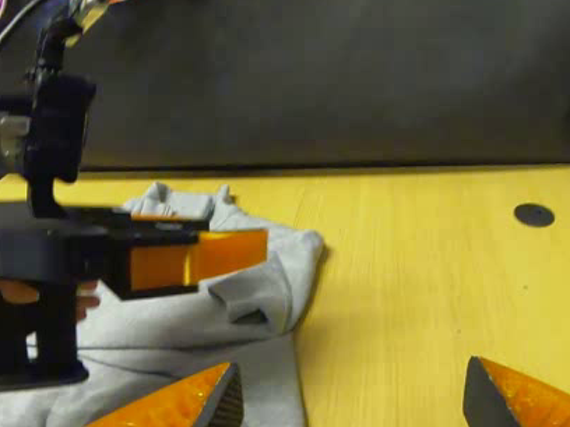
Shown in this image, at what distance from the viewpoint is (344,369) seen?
0.364 meters

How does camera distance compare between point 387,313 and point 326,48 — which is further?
point 326,48

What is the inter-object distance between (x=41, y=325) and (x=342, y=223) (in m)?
0.396

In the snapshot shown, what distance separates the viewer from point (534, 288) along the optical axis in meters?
0.407

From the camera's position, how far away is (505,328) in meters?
0.369

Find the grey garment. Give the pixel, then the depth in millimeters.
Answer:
(238, 325), 393 millimeters

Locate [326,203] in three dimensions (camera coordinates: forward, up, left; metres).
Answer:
(0.591, 0.015, -0.054)

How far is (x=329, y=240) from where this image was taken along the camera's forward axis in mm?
523

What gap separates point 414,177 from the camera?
24.30 inches

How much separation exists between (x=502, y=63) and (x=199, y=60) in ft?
1.419

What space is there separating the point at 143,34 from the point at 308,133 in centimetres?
29.8

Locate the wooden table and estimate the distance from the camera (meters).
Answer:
(432, 285), 0.433 meters

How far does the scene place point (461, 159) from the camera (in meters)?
0.632

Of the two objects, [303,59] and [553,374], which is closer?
[553,374]

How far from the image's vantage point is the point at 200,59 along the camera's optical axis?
1.979ft

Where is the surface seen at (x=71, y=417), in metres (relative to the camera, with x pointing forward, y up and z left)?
(0.330, -0.207, 0.196)

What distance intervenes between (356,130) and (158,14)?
348 mm

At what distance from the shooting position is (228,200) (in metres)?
0.611

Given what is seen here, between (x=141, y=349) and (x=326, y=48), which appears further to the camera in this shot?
(x=326, y=48)
